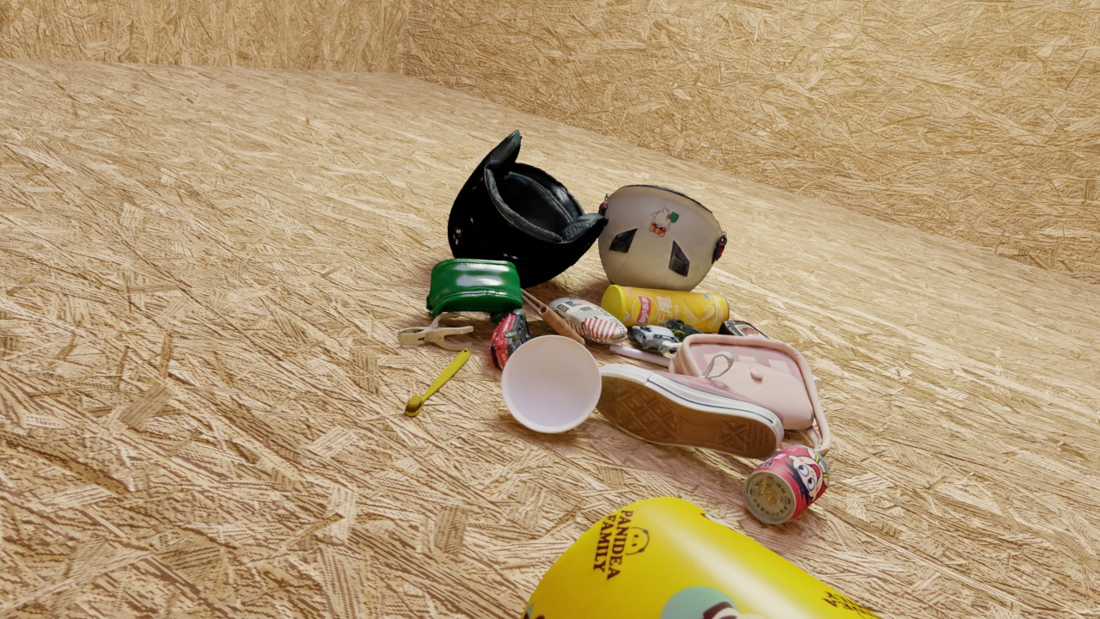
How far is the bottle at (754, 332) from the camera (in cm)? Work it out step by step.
Opposite edges: (719, 329), (820, 380)
Actual size across the view ≈ 18.2 cm
Size in pixels = √((820 − 719)² + (380 − 329)²) = 113 px
Focal length ≈ 790 px
Distance = focal length × actual size ÷ size in pixels = 790 × 18.2 ÷ 113 = 127.2 cm
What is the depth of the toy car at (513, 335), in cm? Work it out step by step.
Opposite edges: (526, 319), (490, 356)
Actual size across the view ≈ 7.2 cm
Size in pixels = √((526 − 490)² + (356 − 319)²) = 52 px
Distance = focal length × actual size ÷ size in pixels = 790 × 7.2 ÷ 52 = 109.4 cm
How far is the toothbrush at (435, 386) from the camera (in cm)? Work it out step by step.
Opposite edges: (467, 349), (405, 415)
Actual size across the view ≈ 11.3 cm
Size in pixels = √((467 − 405)² + (415 − 349)²) = 91 px
Distance = focal length × actual size ÷ size in pixels = 790 × 11.3 ÷ 91 = 98.1 cm
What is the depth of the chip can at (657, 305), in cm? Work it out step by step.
Opposite edges: (600, 304), (729, 315)
Actual size across the view ≈ 21.7 cm
Size in pixels = √((729 − 600)² + (315 − 304)²) = 129 px
Distance = focal length × actual size ÷ size in pixels = 790 × 21.7 ÷ 129 = 132.9 cm
